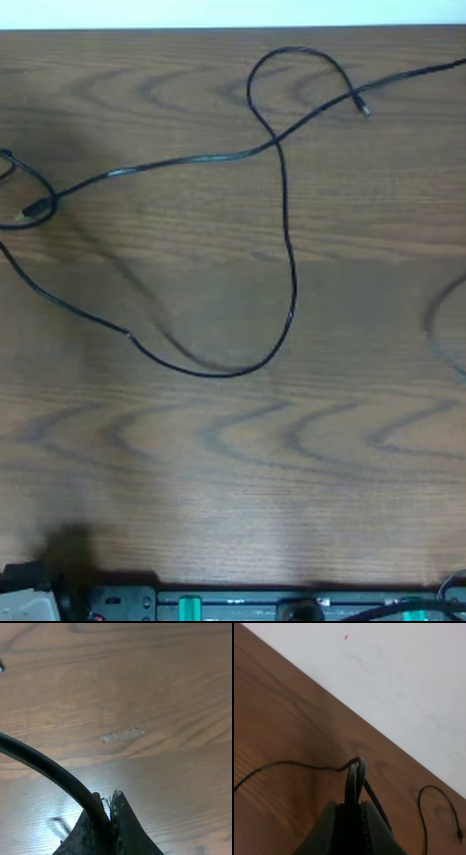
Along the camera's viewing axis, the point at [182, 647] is 0.387 m out.
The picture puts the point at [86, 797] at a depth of 0.075 m.
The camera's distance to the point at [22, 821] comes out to 0.386 m.
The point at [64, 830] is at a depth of 0.388 m.
